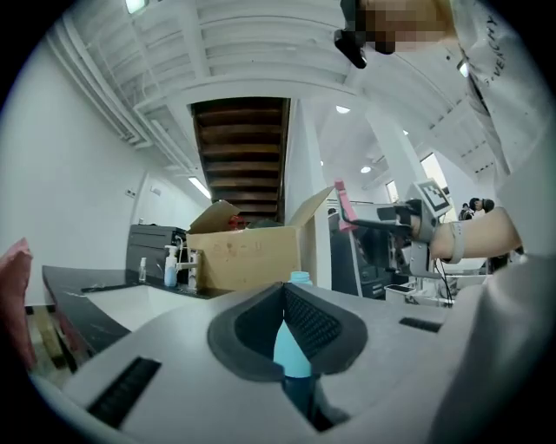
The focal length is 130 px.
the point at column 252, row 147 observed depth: 1.7 m
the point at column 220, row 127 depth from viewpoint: 1.5 m
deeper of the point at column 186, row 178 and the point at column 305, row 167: The point at column 186, row 178
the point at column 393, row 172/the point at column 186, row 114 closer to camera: The point at column 393, row 172
